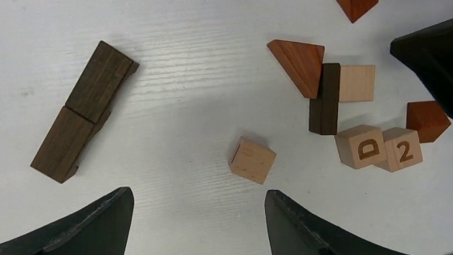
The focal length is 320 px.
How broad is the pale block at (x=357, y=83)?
I'd put it at 2.8 cm.
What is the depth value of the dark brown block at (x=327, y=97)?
Looks like 25.8 cm.
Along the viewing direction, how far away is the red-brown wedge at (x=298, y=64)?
I'd estimate 25.0 cm.
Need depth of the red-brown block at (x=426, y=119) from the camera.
Depth: 28.0 cm.
